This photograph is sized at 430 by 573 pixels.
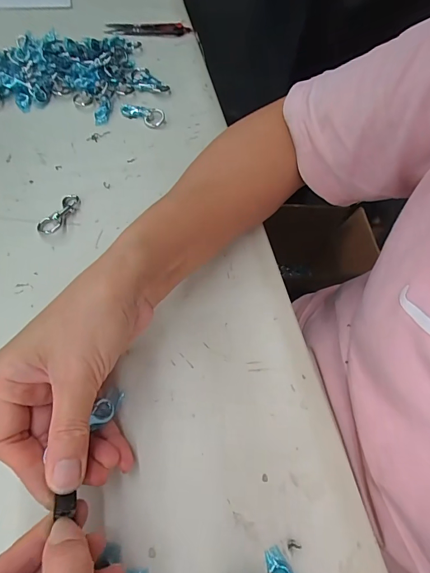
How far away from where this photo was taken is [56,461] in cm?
19.1

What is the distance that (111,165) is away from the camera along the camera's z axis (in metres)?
0.373

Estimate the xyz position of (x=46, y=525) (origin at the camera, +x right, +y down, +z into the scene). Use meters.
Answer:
(-0.085, 0.121, 0.186)

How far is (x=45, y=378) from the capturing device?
0.208m

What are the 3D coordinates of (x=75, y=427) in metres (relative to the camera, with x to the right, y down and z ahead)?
(-0.074, 0.075, 0.196)

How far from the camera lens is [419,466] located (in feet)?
0.770

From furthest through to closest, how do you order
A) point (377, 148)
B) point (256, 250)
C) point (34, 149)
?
point (34, 149), point (256, 250), point (377, 148)

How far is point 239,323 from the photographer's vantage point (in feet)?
0.963

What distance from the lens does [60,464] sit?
191mm

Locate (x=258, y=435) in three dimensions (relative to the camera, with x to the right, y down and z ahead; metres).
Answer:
(0.030, 0.102, 0.253)

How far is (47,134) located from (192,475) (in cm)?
35.8

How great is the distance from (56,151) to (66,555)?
1.148 feet

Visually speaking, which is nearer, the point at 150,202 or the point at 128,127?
the point at 150,202

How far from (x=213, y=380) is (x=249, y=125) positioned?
0.213 meters

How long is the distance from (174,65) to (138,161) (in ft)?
0.573

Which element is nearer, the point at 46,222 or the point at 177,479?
the point at 177,479

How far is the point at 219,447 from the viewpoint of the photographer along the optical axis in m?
0.247

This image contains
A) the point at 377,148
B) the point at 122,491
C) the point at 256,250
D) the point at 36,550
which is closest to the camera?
the point at 36,550

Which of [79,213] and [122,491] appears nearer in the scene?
[122,491]

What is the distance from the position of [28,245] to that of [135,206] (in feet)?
0.325

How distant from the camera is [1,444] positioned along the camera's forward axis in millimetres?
202

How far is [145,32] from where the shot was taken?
503 mm

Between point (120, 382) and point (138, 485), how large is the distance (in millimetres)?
68
